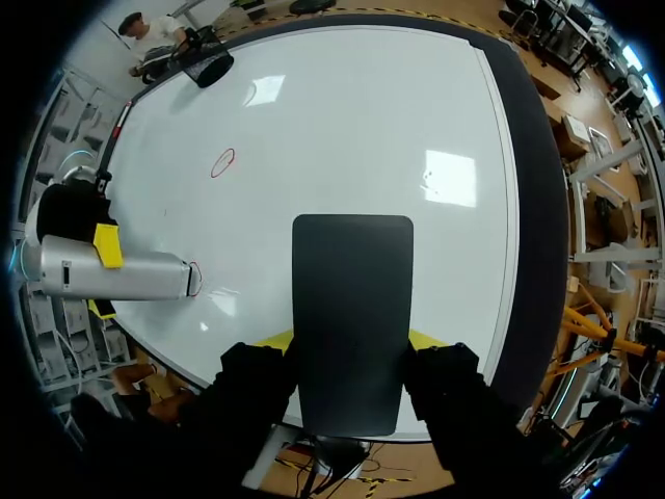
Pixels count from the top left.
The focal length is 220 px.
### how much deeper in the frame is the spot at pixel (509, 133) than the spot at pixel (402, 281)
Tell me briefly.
Close to 94 mm.

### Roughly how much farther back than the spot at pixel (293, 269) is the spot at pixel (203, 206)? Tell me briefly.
By about 138 mm.

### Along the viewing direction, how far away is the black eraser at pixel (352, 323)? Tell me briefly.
About 88 mm.

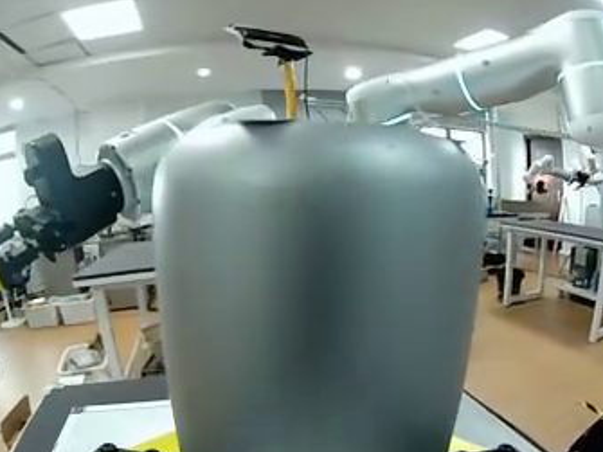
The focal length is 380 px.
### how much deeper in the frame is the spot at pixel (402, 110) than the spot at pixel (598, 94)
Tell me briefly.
Close to 277 mm.

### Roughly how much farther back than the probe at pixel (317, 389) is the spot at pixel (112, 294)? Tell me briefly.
By about 3404 mm.

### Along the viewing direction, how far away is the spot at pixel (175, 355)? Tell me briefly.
About 63 mm.

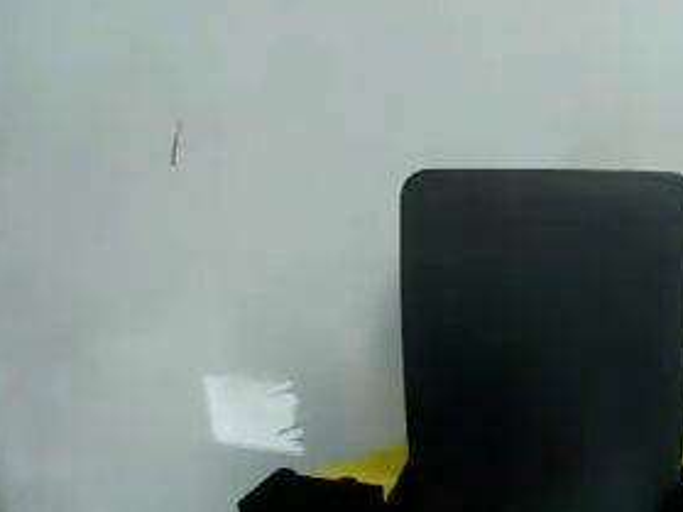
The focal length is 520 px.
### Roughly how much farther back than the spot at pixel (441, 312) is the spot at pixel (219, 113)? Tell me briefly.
By about 90 mm.

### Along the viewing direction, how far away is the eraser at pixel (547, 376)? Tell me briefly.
About 76 mm.

